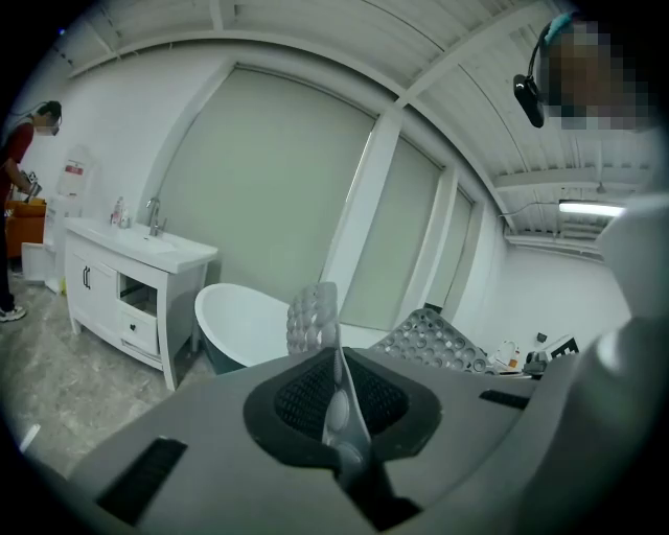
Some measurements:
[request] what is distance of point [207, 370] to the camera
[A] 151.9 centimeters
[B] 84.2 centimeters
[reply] B
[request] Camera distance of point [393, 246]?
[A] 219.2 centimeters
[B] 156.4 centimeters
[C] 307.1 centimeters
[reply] B
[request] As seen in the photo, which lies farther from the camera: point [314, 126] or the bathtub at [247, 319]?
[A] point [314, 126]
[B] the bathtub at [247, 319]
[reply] A
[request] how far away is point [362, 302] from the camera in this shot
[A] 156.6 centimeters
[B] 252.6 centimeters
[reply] A
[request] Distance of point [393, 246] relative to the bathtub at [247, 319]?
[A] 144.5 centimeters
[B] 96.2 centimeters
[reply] A
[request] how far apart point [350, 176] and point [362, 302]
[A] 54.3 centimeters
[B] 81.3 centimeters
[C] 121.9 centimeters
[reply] C
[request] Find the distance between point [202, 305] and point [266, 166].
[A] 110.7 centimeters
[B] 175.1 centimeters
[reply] A
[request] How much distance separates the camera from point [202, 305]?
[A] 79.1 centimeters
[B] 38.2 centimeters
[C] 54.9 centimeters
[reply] C
